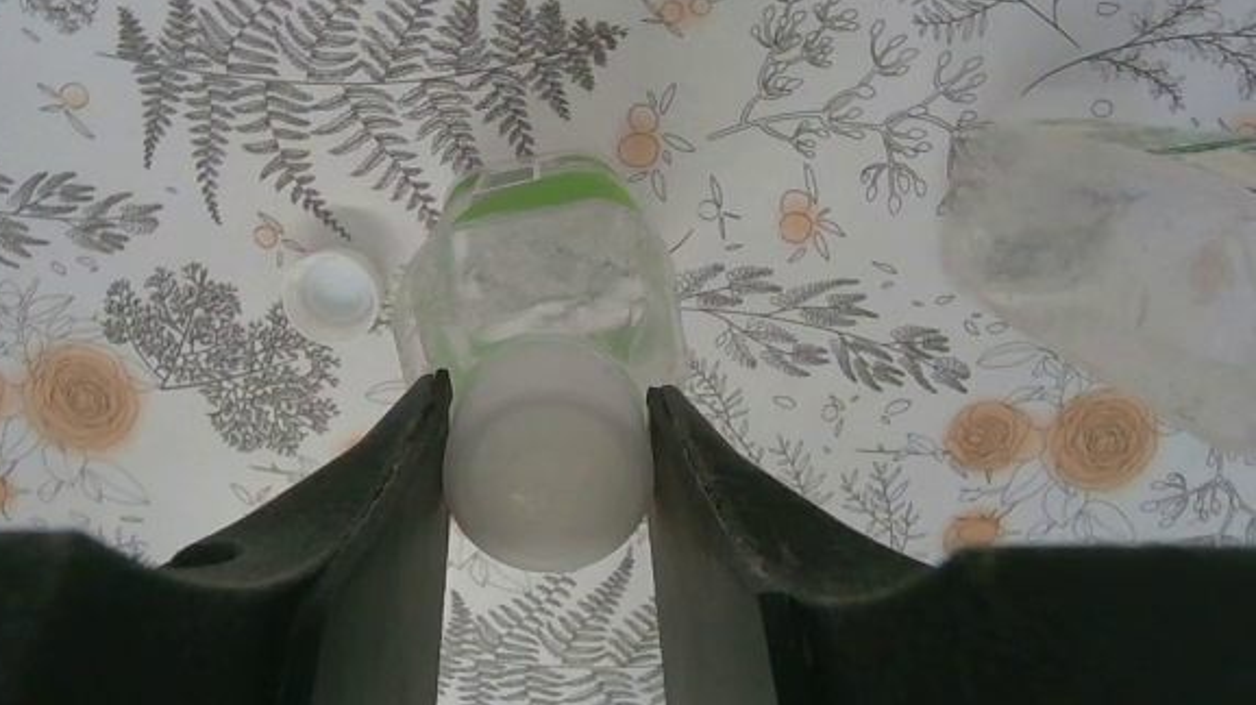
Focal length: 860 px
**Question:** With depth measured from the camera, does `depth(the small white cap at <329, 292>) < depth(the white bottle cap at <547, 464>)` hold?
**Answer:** No.

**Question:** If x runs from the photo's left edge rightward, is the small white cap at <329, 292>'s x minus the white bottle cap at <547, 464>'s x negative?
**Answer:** Yes.

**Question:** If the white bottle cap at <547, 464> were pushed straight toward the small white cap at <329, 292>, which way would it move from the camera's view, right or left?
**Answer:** Left.

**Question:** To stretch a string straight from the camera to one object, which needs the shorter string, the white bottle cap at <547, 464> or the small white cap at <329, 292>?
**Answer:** The white bottle cap.

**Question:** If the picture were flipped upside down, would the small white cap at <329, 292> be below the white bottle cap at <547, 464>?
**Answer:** Yes.

